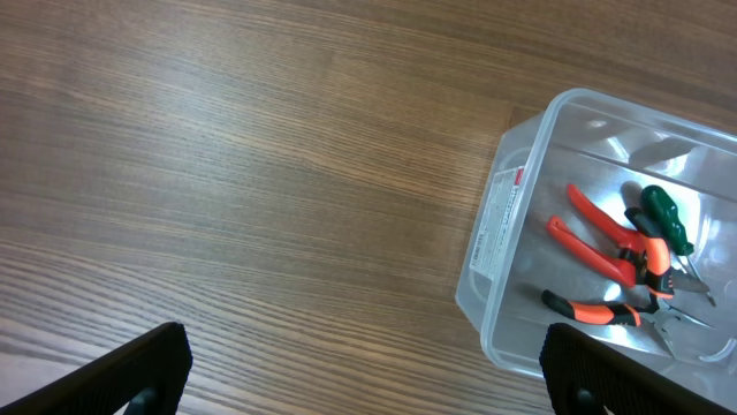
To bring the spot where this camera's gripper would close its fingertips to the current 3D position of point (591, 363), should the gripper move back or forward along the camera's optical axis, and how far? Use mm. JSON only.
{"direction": "back", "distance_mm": 20}

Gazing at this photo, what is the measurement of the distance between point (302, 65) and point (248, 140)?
0.257 feet

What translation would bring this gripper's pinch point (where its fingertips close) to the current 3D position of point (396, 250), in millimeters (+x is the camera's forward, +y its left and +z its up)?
(233, -24, -3)

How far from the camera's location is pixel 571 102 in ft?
0.78

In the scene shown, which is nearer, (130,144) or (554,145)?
(130,144)

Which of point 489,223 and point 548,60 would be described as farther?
point 548,60

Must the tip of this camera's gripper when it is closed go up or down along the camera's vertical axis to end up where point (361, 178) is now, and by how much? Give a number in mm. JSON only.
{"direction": "up", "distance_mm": 60}

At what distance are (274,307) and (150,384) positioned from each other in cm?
25.1

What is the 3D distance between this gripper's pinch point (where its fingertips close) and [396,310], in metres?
0.24

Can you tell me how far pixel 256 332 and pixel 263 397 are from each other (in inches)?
2.29

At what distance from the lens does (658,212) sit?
32.7 cm

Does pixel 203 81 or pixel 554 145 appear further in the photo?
pixel 554 145

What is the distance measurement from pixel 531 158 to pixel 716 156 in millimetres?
250

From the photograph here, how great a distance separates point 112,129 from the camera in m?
0.31

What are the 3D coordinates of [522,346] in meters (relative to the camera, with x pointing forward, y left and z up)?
(0.341, -0.139, -0.126)

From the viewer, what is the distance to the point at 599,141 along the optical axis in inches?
13.26

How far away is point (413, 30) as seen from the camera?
321 mm

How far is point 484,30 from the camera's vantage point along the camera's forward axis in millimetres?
325

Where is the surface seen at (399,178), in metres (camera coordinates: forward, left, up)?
(0.326, -0.025, 0.027)

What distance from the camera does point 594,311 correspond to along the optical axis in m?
0.32

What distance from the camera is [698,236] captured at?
348mm

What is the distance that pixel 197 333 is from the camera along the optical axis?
31.9 cm

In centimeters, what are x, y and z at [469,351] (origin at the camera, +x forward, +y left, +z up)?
(33.7, -9.0, -12.8)

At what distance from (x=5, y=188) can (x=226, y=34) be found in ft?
0.72

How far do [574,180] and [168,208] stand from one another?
356 mm
